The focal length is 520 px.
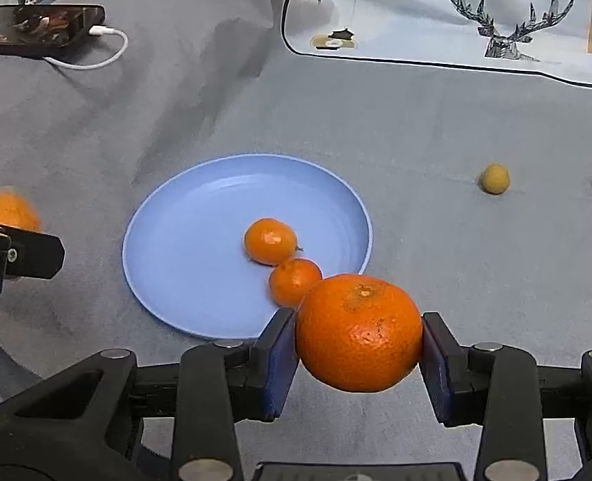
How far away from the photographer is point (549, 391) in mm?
86

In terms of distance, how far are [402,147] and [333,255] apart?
0.556 ft

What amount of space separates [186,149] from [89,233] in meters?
0.153

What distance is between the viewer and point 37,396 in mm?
80

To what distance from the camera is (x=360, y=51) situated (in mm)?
668

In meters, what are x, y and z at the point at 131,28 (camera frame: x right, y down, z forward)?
(-0.163, -0.198, 0.453)

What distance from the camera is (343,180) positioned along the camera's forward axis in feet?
1.616

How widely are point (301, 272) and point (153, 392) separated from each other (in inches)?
10.93

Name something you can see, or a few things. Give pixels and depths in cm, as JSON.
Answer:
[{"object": "bare orange", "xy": [359, 331], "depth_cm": 12.5}, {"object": "grey cloth", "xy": [505, 108], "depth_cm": 54.9}]

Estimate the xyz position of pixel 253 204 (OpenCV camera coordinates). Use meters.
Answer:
(-0.038, -0.031, 0.460)

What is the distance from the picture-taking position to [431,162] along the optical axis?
50.1 centimetres

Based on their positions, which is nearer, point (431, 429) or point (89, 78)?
point (431, 429)

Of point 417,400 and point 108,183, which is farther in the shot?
point 108,183

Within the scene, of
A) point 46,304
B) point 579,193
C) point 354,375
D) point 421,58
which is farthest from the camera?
point 421,58

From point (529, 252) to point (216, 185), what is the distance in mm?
283

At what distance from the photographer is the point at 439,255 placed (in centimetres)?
41.6

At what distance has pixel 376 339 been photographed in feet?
0.409

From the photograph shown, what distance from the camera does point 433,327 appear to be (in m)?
0.124
